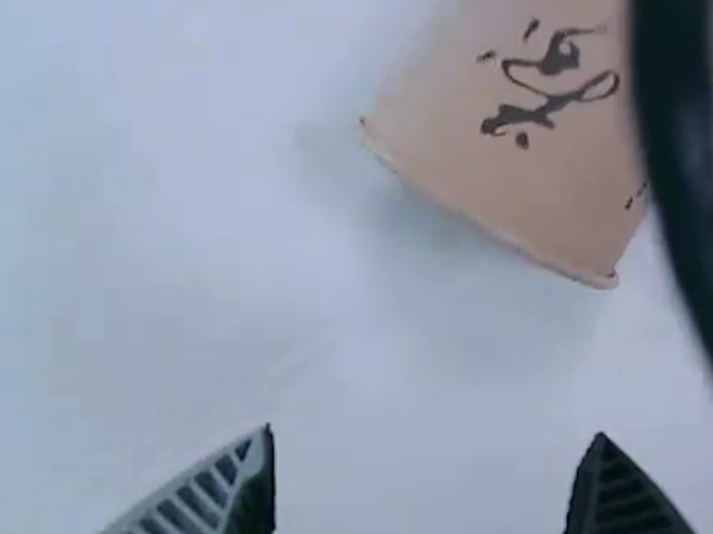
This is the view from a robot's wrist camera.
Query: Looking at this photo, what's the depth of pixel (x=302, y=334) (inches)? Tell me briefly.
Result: About 10.3 inches.
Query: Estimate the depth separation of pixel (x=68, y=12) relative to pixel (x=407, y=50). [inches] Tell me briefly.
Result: Around 1.6 inches, I think.
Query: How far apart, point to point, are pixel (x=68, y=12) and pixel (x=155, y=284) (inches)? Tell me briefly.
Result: About 3.9 inches, straight-line.
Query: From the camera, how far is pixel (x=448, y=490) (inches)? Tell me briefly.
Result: Pixel (x=448, y=490) sits about 10.0 inches away.
